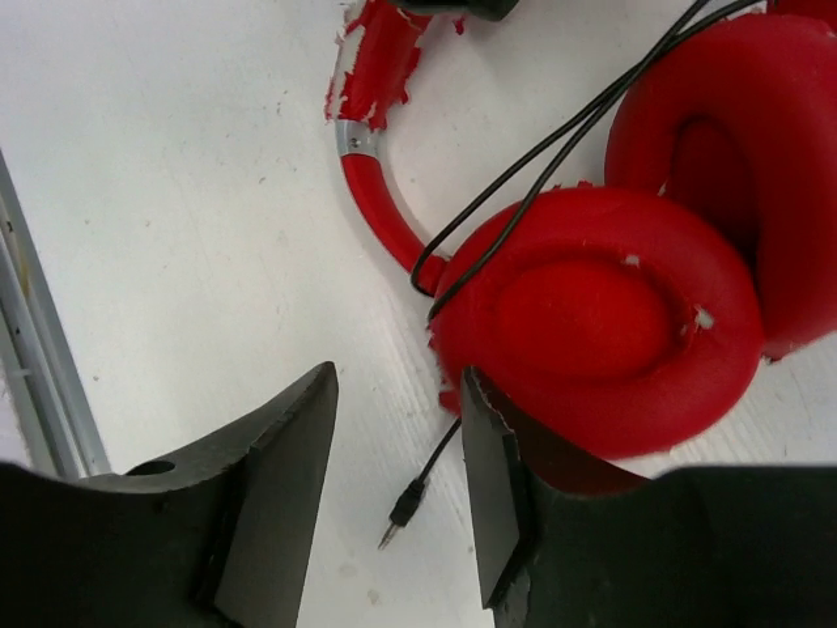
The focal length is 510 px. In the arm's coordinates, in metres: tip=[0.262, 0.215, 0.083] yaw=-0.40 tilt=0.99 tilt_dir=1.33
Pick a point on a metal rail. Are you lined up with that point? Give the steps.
Metal rail: pixel (39, 366)
Going straight down, the gripper lands at: (439, 374)
Gap right in the image ≈ -0.220 m
Gap up in the image ≈ 0.001 m
Image right, in the arm's axes = (cos(yaw), sin(yaw)) = (cos(-0.40), sin(-0.40)) = (0.921, -0.389)
Image up, in the arm's axes = (-sin(yaw), cos(yaw)) = (0.389, 0.921)
Move = gap right · image right + gap up · image up = -0.220 · (0.921, -0.389) + 0.001 · (0.389, 0.921) = (-0.202, 0.087) m
Target = tip + move = (0.262, 0.215) + (-0.202, 0.087) = (0.060, 0.302) m
Length of the move = √((-0.202)² + 0.087²) = 0.220 m
Lined up (within 0.02 m)? 0.220 ≥ 0.02, so no
